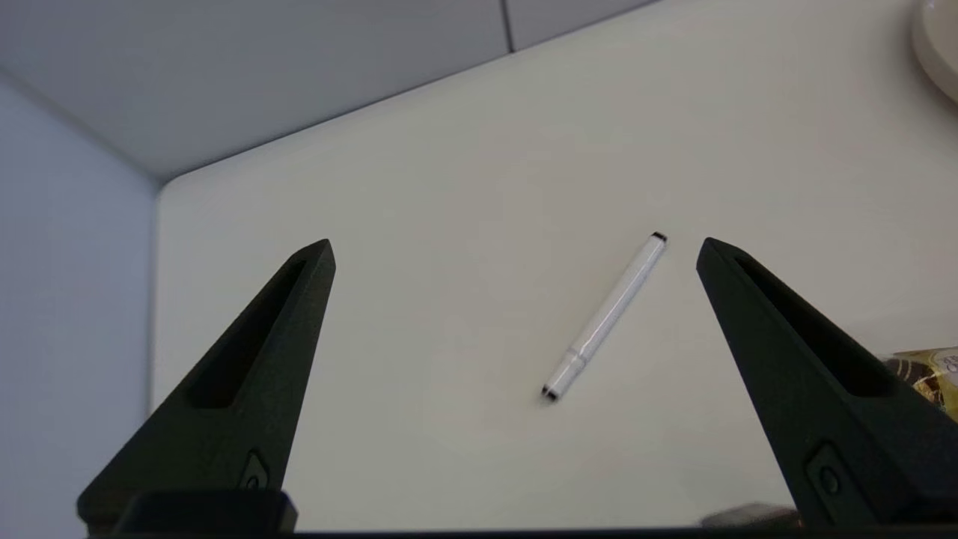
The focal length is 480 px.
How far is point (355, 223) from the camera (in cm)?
45.8
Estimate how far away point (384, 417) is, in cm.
37.6
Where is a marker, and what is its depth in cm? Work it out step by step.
Position in the image: (584, 346)
Opposite edges: (547, 397), (664, 235)
Apparent span = sqrt((664 - 547)^2 + (397 - 235)^2) = 200 px
True span: about 15.8 cm
Depth = focal length * true span / apparent span = 480 * 15.8 / 200 = 37.9 cm
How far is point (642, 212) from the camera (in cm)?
40.3
